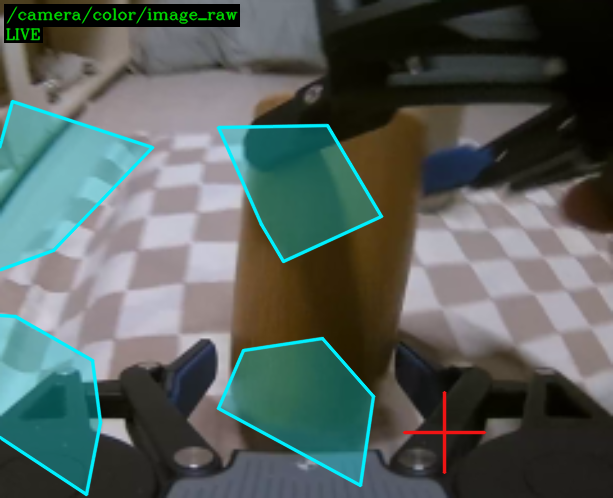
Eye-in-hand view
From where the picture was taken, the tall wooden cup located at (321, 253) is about eleven centimetres away.
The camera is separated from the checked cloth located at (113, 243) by twenty-seven centimetres.
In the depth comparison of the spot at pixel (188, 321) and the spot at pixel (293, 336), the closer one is the spot at pixel (293, 336).
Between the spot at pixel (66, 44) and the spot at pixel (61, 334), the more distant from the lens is the spot at pixel (66, 44).
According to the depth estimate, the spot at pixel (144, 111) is fifty-nine centimetres from the camera.
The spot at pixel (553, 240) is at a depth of twenty-nine centimetres.
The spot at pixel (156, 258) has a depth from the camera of twenty-four centimetres.
